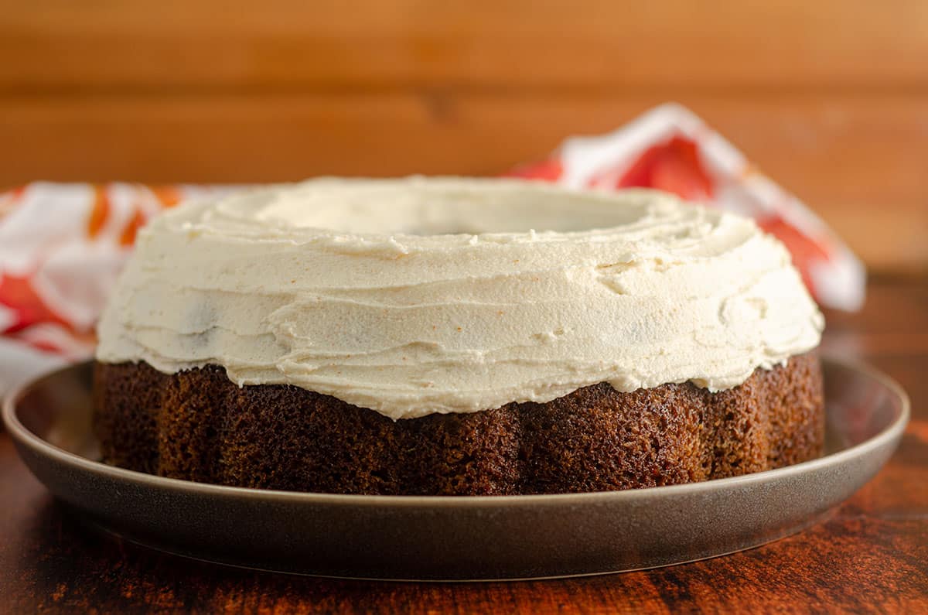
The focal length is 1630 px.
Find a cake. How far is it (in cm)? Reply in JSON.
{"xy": [455, 339], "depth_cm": 53.8}
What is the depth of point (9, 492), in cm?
63.1
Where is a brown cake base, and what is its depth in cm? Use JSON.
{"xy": [456, 444], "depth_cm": 53.9}
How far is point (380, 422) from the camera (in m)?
0.54
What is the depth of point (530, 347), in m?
0.54
